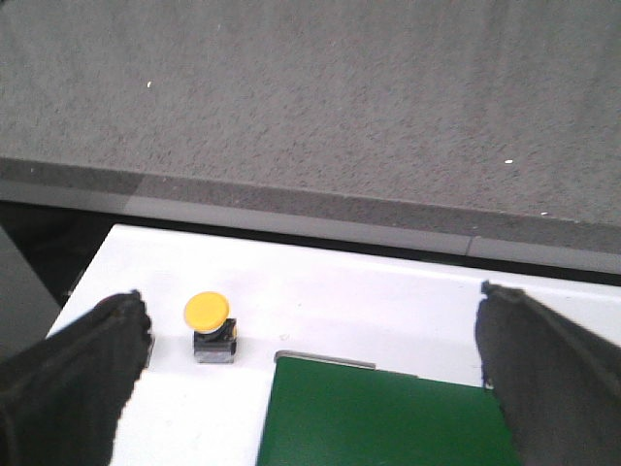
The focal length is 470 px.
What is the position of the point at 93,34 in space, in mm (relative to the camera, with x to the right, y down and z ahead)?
(-332, -270, 733)

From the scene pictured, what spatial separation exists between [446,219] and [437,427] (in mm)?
203

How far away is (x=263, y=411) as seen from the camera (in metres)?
0.421

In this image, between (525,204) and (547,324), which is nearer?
(547,324)

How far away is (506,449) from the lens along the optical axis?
1.106ft

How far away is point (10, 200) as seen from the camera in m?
0.592

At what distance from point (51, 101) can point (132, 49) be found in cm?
15.2

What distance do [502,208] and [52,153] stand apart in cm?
47.7

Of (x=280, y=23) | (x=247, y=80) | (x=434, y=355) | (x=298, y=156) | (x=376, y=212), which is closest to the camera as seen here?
(x=434, y=355)

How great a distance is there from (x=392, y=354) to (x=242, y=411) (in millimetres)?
148

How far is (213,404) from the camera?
426 mm

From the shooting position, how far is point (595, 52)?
0.681 meters

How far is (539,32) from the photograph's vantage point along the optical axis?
28.73 inches

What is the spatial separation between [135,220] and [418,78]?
0.407 m

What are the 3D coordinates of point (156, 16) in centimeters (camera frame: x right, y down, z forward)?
(-25.1, -31.8, 78.0)

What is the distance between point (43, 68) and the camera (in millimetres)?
661

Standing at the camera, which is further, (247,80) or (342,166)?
(247,80)

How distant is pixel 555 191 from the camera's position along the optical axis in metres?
0.480

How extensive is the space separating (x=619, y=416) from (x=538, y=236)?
0.451 meters

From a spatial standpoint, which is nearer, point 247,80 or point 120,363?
point 120,363

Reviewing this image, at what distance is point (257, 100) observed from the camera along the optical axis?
597 millimetres

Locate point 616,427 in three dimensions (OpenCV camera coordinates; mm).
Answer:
(41, 29, 65)

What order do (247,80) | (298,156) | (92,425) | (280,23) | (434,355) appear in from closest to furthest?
(92,425) → (434,355) → (298,156) → (247,80) → (280,23)
